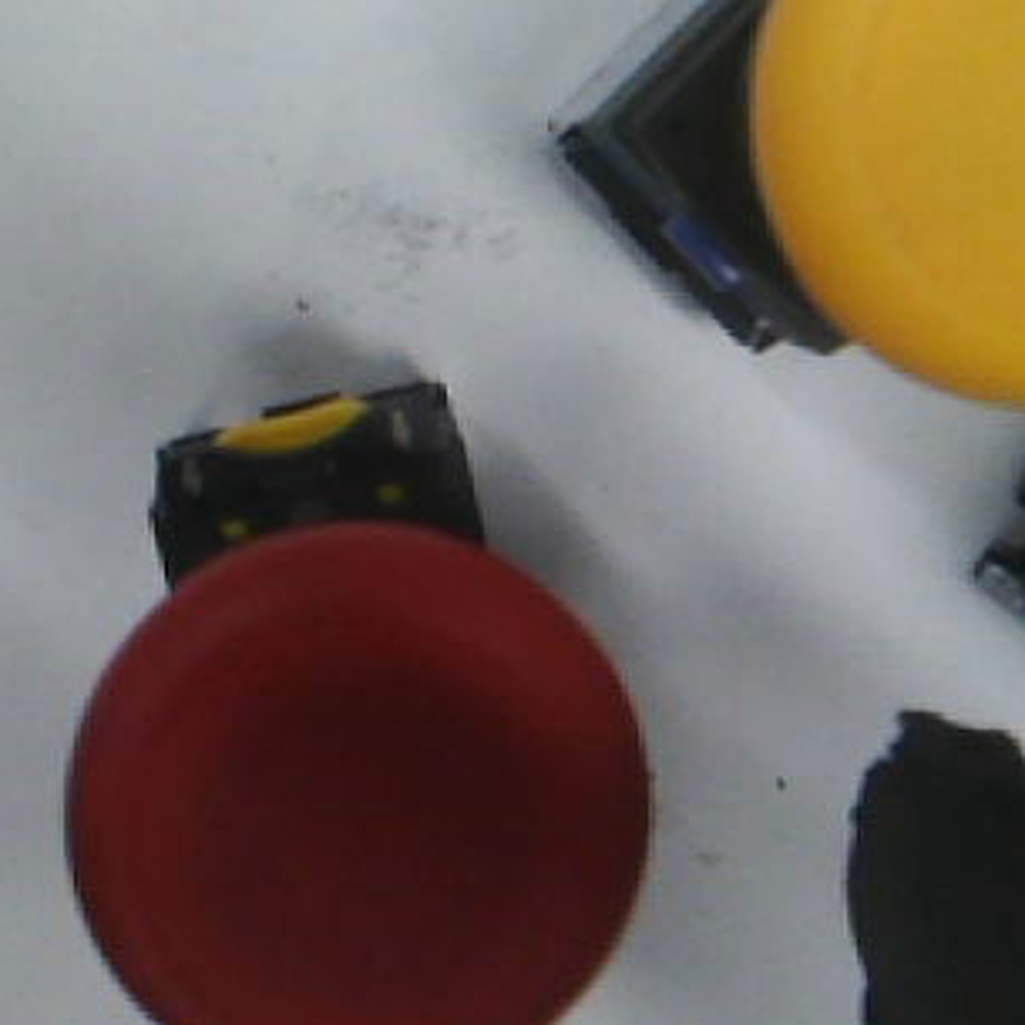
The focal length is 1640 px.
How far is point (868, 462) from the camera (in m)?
0.18
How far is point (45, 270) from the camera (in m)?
0.17
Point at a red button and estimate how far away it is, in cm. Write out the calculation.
Position in the image: (361, 784)
Edge pixels: (68, 809), (646, 809)
Apparent size = 646 - 68 = 578 px
Real size: about 3.7 cm
Depth = focal length * real size / apparent size = 1640 * 3.7 / 578 = 10.5 cm
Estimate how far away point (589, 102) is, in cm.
15.8
